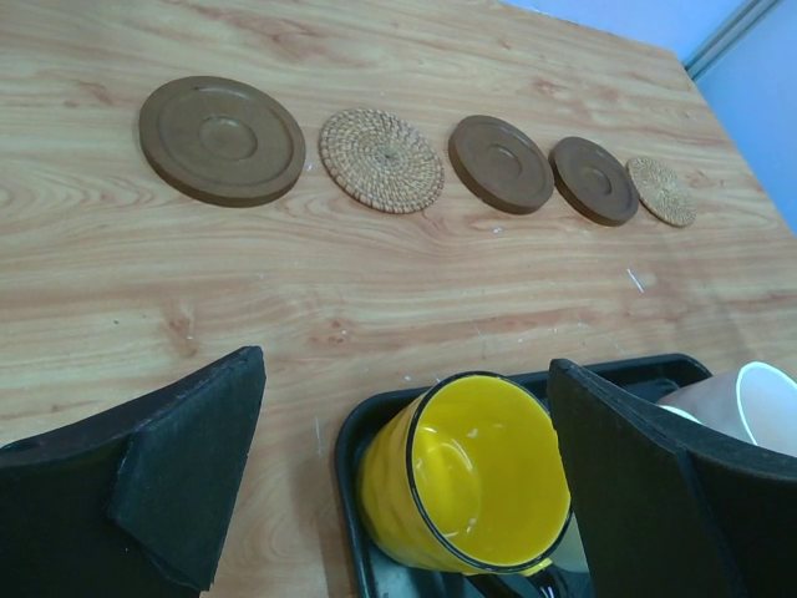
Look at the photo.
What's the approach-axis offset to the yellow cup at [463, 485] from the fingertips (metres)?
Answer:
0.022 m.
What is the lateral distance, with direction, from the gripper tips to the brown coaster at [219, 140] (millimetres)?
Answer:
Left: 134 mm.
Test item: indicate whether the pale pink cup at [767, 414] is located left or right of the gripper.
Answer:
Right.
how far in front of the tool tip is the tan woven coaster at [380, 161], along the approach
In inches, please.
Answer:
10.1 in.
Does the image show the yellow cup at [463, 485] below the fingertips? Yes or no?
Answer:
Yes.
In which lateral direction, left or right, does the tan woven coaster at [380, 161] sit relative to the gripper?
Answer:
Left.
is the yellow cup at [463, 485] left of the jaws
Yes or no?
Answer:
No.
